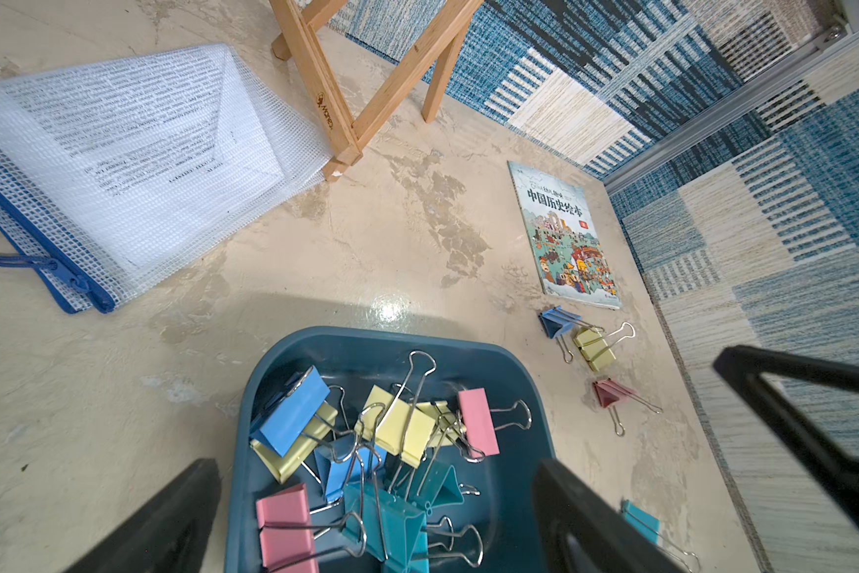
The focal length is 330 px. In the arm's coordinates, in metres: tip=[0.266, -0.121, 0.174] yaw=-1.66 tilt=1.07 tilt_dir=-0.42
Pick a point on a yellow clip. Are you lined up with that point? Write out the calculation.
Yellow clip: pixel (420, 426)
Going straight down, the gripper lands at: (260, 481)
Gap right in the image ~ 0.094 m
Gap up in the image ~ 0.031 m
Image right, in the arm's axes = (cos(yaw), sin(yaw)) = (cos(-1.66), sin(-1.66)) = (-0.089, -0.996)
Image up, in the arm's axes = (-sin(yaw), cos(yaw)) = (0.996, -0.089)
Move = gap right * image right + gap up * image up = 0.094 * (-0.089, -0.996) + 0.031 * (0.996, -0.089) = (0.023, -0.096) m
New position = tip + move = (0.266, -0.121) + (0.023, -0.096) = (0.289, -0.217) m
Length of the move = sqrt(0.023**2 + (-0.096)**2) = 0.099 m
Lined up (within 0.02 m)? 0.099 >= 0.02, so no
